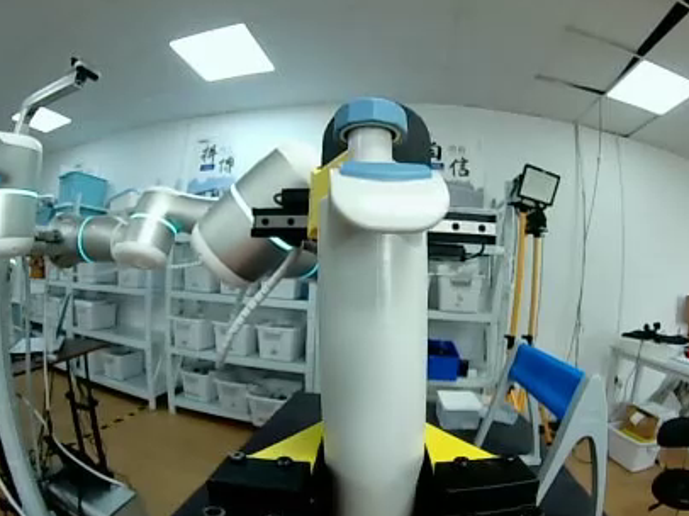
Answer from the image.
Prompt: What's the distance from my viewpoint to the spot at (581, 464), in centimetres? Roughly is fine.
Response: Estimated at 167 centimetres.

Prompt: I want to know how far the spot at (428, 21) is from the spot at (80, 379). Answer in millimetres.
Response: ~4091 millimetres

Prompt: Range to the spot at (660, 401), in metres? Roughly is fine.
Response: About 2.06 metres.

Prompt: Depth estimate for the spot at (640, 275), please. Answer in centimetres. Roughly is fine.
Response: 234 centimetres or so.

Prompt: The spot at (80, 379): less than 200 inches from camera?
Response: yes

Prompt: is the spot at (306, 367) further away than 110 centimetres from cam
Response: yes

